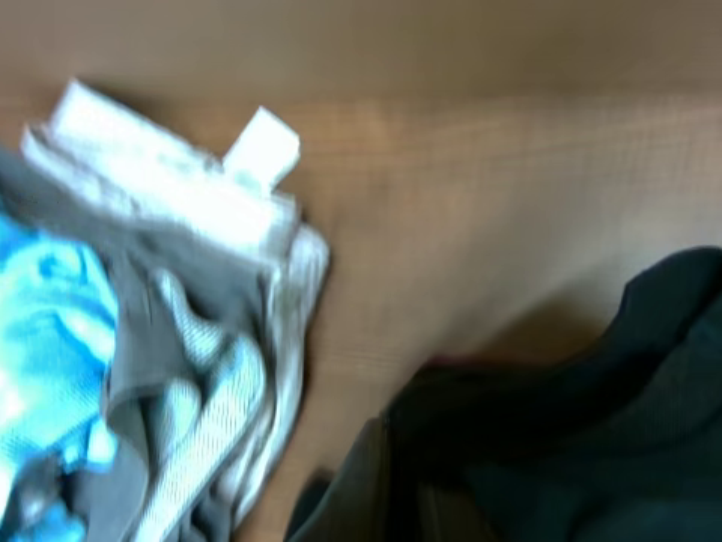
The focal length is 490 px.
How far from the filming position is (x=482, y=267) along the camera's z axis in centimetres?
25.8

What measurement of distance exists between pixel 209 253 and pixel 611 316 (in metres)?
0.201

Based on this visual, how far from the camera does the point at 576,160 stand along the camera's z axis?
0.820 feet

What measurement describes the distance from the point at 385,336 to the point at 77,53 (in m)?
0.236

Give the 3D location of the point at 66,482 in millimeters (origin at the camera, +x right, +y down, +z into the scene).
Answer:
(-139, 100, 243)

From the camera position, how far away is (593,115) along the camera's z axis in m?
0.251

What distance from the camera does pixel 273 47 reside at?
25.1cm

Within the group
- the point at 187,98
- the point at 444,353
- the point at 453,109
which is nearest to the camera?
the point at 444,353

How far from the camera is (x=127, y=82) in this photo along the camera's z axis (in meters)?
0.321

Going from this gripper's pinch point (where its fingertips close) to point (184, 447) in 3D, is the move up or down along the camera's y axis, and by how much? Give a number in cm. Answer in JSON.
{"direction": "down", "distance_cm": 4.5}

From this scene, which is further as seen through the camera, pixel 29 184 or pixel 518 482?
pixel 29 184

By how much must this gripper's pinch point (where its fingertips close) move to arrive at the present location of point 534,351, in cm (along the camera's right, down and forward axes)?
(8.0, 0.7, 14.6)

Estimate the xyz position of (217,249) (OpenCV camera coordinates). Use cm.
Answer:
(-7.1, -1.1, 25.3)

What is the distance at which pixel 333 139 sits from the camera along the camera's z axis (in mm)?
306

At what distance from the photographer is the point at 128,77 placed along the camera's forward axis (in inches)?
12.33

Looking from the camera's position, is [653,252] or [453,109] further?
[453,109]

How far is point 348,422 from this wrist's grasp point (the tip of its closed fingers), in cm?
18.2

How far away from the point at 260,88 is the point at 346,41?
86 millimetres

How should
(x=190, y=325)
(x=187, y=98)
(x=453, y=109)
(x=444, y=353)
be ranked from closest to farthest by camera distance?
(x=190, y=325) → (x=444, y=353) → (x=453, y=109) → (x=187, y=98)

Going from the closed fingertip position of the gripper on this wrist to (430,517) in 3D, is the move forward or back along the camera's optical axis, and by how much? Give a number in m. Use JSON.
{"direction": "back", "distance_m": 0.036}

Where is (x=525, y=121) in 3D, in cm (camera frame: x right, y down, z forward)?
(9.1, -8.3, 26.3)

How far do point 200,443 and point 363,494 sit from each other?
0.182 metres

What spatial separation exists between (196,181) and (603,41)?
0.730 feet

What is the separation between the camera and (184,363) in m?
0.223

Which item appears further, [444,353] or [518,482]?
[444,353]

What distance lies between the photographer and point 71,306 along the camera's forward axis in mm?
237

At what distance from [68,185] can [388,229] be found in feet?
0.622
